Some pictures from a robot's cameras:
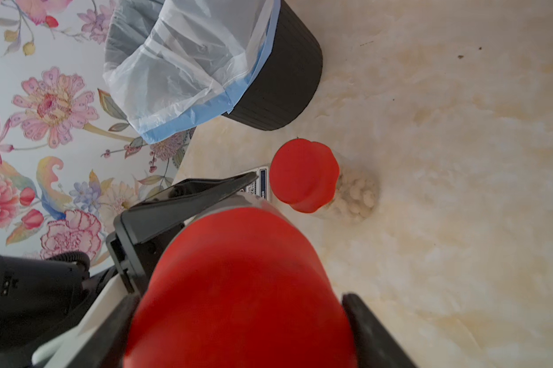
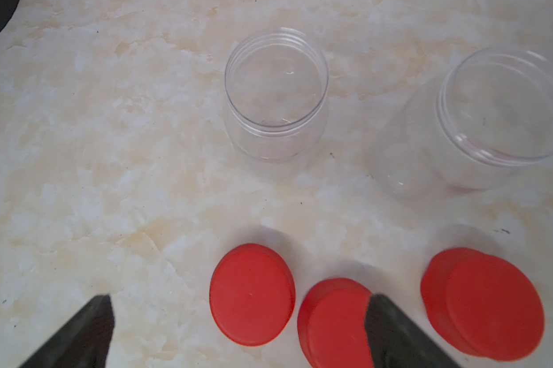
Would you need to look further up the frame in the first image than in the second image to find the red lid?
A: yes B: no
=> A
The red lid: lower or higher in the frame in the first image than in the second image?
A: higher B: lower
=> A
